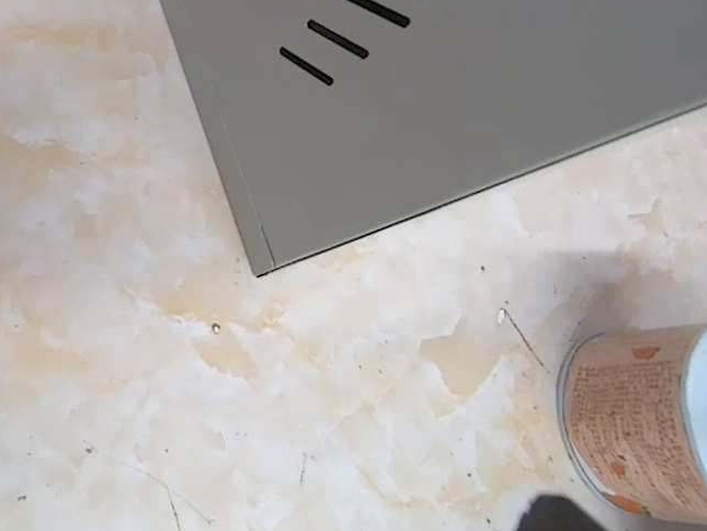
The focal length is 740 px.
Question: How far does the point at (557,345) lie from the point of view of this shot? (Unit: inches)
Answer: Approximately 15.6 inches.

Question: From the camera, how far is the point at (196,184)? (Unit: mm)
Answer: Roughly 307 millimeters from the viewpoint.

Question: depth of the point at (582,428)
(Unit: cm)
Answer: I'd say 38.4 centimeters.

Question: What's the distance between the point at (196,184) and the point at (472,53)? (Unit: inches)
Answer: That's roughly 6.0 inches.

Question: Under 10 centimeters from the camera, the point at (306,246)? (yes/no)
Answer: No

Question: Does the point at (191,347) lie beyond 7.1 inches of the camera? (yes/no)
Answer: Yes

